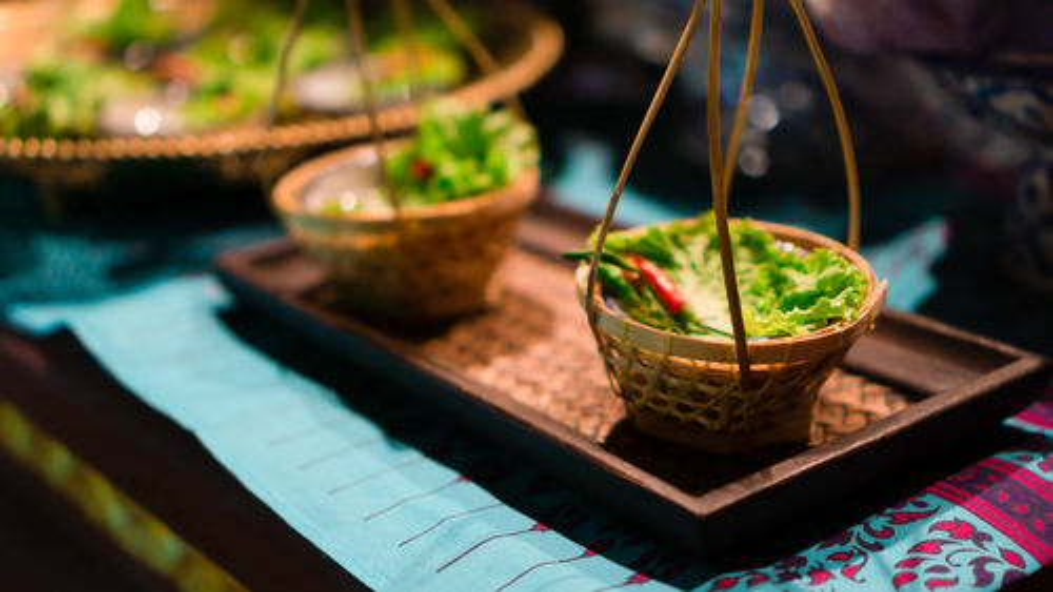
Input: How long does the green vegetable garnish at pixel (702, 285) measure from end to end?
(A) 18.5 cm
(B) 11.1 cm
Output: (B)
Input: depth from camera for the small woven basket at pixel (712, 373)
(A) 91.7 cm
(B) 52.5 cm
Output: (B)
Input: Find the depth of the wooden serving tray.
(A) 58.0 cm
(B) 34.7 cm
Output: (A)
Input: Judging from the image, how far is the wooden serving tray at pixel (597, 437) from the green vegetable garnish at pixel (702, 285)?
(A) 7.1 cm
(B) 12.7 cm
Output: (A)
Input: Estimate, in the real 3D scene, the distance from the bamboo basket rim at pixel (755, 346) to the small woven basket at pixel (712, 373).
(A) 2.0 cm
(B) 4.0 cm
Output: (A)
Input: Determine the physical width of the small woven basket at pixel (712, 373).
(A) 9.4 cm
(B) 17.8 cm
Output: (A)
